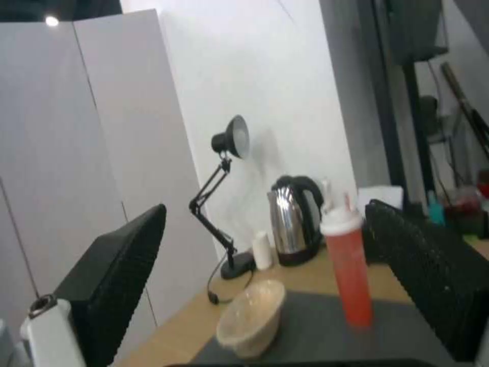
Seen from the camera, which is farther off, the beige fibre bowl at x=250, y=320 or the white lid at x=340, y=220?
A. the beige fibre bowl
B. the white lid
A. the beige fibre bowl
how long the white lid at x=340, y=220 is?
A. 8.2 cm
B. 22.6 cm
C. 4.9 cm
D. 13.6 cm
A. 8.2 cm
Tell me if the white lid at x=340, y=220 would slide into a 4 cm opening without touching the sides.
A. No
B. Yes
A. No
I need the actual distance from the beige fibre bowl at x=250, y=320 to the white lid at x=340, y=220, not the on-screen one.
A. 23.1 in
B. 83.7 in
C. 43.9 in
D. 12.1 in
D. 12.1 in
